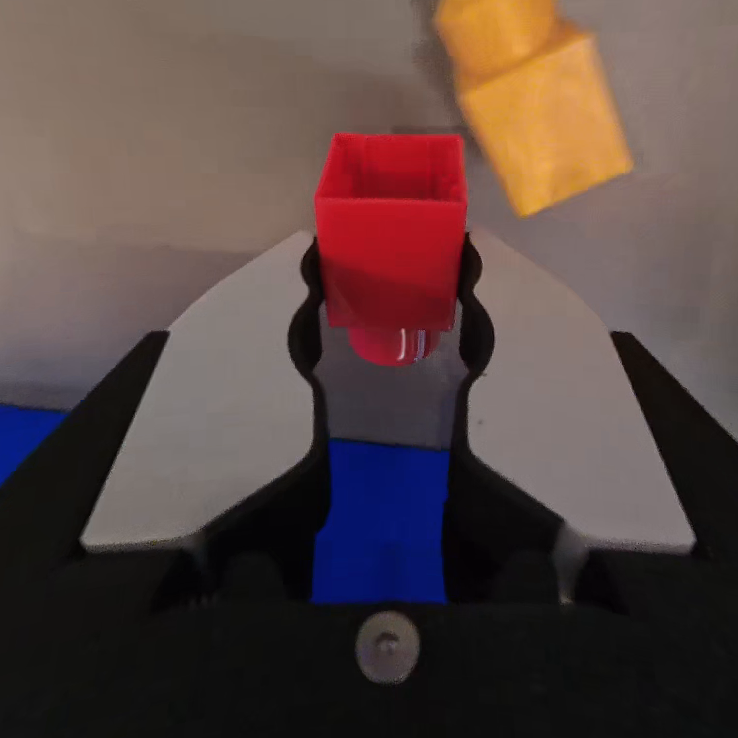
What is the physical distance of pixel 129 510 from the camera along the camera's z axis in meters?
0.070

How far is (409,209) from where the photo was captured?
0.103 meters

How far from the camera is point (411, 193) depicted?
13.2 centimetres

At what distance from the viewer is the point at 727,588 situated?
60mm

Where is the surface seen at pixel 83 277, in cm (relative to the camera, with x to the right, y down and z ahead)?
(-10.7, -3.7, 20.4)

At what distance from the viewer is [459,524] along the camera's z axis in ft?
0.268

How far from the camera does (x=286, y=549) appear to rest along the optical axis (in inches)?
3.14

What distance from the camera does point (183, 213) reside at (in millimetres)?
181

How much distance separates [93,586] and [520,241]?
15.8 cm

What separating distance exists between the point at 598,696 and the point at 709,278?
0.181 m

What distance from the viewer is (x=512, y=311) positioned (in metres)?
0.096

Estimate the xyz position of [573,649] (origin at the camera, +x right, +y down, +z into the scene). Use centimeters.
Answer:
(1.9, 2.5, 5.3)

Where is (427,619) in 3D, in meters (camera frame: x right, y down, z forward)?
(0.006, 0.023, 0.056)

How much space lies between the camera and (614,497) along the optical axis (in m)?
0.068
